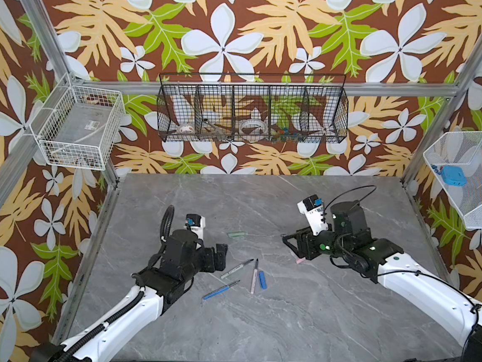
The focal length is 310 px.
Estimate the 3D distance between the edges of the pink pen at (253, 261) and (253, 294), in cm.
10.3
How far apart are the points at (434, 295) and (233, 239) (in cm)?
65.7
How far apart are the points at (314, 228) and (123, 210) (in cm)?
73.2
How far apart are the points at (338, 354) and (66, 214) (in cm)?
90.0
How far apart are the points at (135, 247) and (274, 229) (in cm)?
48.1
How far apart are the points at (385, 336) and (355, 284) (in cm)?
16.3
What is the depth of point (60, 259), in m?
0.921
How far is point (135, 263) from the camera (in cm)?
99.9
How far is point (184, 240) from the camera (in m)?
0.643
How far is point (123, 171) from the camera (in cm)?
123.8
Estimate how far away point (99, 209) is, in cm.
118.7
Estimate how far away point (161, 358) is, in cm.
82.1
